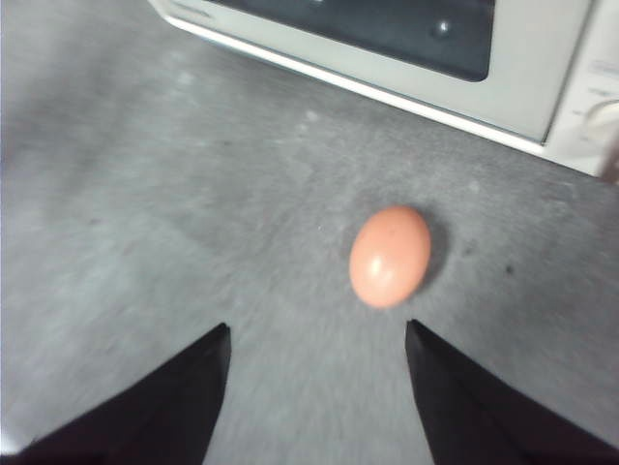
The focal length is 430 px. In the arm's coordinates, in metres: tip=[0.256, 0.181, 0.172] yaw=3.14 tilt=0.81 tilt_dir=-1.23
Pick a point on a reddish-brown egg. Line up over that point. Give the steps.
Reddish-brown egg: at (389, 256)
Spot straight below the gripper: (399, 373)
Error right in the image ≈ 0.004 m
Error up in the image ≈ 0.058 m
Image right, in the arm's axes = (cos(yaw), sin(yaw)) = (cos(3.14), sin(3.14)) = (-1.000, 0.002)
Image up, in the arm's axes = (-sin(yaw), cos(yaw)) = (-0.002, -1.000)
Move = error right * image right + error up * image up = 0.004 * (-1.000, 0.002) + 0.058 * (-0.002, -1.000) = (-0.004, -0.058) m
New position = tip + move = (0.256, 0.181) + (-0.004, -0.058) = (0.252, 0.123) m
Length of the move = sqrt((-0.004)^2 + (-0.058)^2) = 0.058 m
Lined up to begin with (within 0.02 m)? 0.058 >= 0.02, so no
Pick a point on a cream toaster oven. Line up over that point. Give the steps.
Cream toaster oven: at (527, 81)
Spot straight below the gripper: (399, 373)
Error right in the image ≈ 0.077 m
Error up in the image ≈ 0.116 m
Image right, in the arm's axes = (cos(yaw), sin(yaw)) = (cos(3.14), sin(3.14)) = (-1.000, 0.002)
Image up, in the arm's axes = (-sin(yaw), cos(yaw)) = (-0.002, -1.000)
Move = error right * image right + error up * image up = 0.077 * (-1.000, 0.002) + 0.116 * (-0.002, -1.000) = (-0.077, -0.116) m
New position = tip + move = (0.256, 0.181) + (-0.077, -0.116) = (0.179, 0.065) m
Length of the move = sqrt((-0.077)^2 + (-0.116)^2) = 0.139 m
Lined up to begin with (within 0.02 m)? 0.139 >= 0.02, so no
